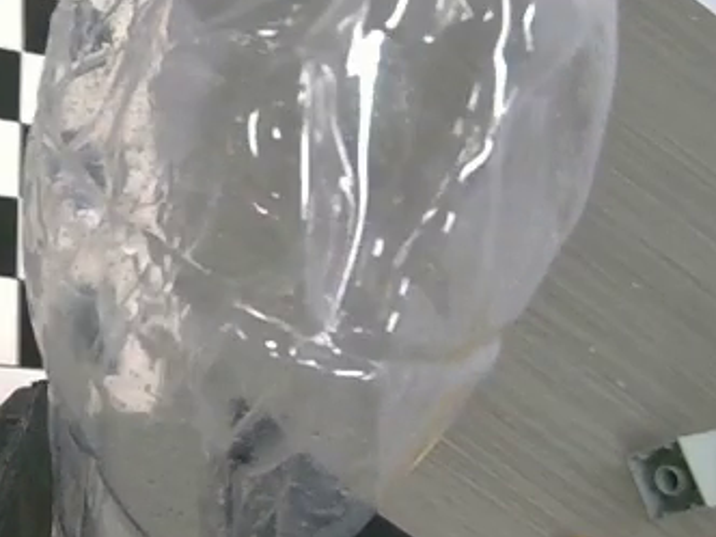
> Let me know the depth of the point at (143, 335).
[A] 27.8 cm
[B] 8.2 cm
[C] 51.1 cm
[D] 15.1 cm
B
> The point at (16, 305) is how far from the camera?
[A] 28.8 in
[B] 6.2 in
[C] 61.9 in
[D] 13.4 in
D
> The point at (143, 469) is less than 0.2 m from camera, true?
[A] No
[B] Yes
B
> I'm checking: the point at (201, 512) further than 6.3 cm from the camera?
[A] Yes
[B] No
A
